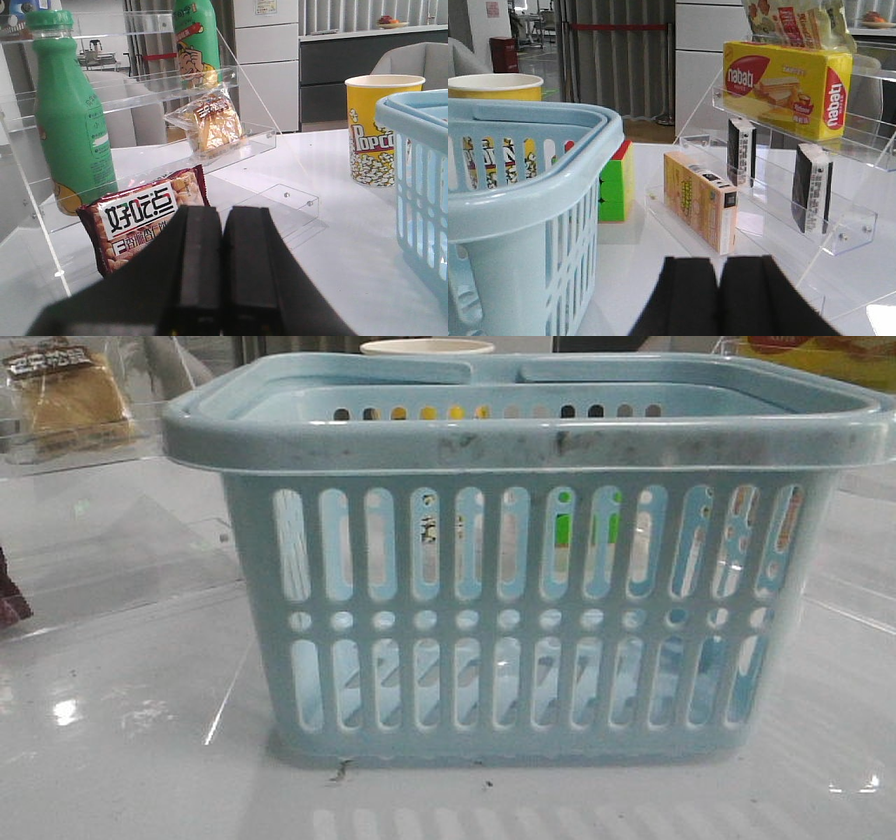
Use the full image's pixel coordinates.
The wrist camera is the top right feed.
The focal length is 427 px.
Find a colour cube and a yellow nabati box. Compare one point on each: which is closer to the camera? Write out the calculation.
Colour cube: pixel (616, 183), depth ≈ 56.1 cm
Yellow nabati box: pixel (786, 87), depth ≈ 49.0 cm
Comparison: 49.0 < 56.1
Closer: yellow nabati box
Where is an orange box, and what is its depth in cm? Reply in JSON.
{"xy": [700, 199], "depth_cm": 51.9}
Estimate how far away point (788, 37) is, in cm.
53.9
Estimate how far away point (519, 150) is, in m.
0.404
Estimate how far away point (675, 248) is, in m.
0.523
